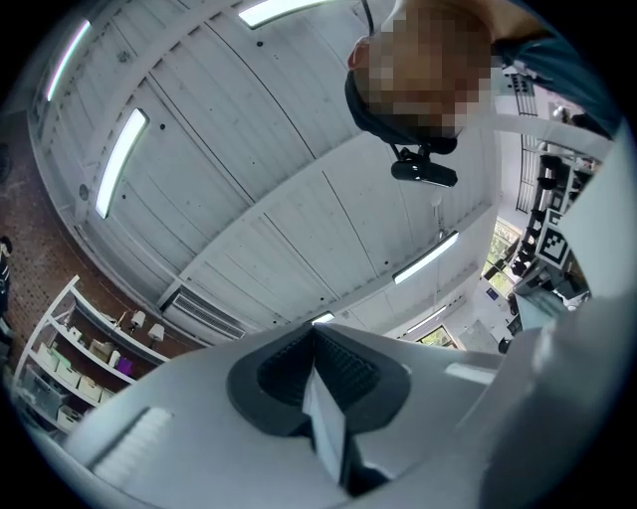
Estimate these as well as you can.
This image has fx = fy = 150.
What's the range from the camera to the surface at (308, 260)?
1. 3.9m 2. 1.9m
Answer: 2
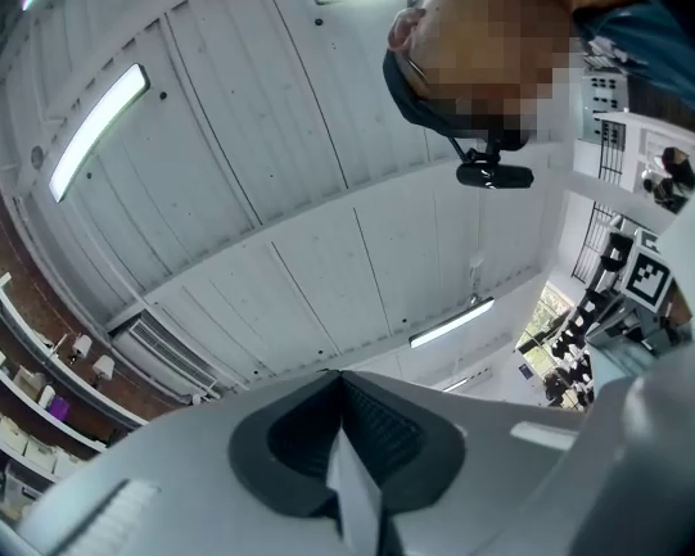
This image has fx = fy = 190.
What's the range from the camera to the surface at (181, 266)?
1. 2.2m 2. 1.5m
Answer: 2
